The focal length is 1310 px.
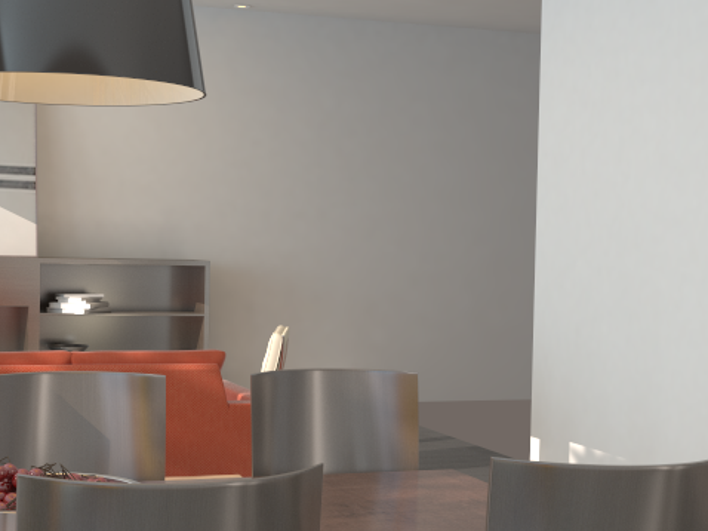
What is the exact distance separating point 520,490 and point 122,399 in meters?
1.50

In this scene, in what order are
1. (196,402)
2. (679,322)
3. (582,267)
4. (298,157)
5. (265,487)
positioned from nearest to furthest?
(265,487) → (196,402) → (679,322) → (582,267) → (298,157)

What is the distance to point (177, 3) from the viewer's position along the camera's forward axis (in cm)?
249

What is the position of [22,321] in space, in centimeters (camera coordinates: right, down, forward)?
(-234, 39, 922)

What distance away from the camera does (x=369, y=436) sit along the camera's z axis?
3600mm

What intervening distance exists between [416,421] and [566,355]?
370 centimetres

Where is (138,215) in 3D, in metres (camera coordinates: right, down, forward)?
(-1.68, -0.39, 10.18)

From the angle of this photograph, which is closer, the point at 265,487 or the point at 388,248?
the point at 265,487

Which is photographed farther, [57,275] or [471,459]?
[57,275]

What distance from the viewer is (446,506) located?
9.95 ft

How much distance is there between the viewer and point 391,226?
35.9 ft

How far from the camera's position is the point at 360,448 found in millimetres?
3598

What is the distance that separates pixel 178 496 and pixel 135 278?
8307 millimetres

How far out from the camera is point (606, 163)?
22.3 ft

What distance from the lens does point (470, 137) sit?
1116 centimetres

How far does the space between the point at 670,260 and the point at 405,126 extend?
4.95 m

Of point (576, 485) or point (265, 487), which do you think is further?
point (576, 485)

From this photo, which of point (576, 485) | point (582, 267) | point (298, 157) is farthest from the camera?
point (298, 157)

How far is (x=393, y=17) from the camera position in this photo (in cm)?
1064

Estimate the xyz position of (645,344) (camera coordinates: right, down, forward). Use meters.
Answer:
(1.41, 0.39, 6.43)

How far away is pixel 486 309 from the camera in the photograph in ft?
36.9

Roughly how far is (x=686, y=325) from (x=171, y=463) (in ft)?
8.06

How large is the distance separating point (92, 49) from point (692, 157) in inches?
168
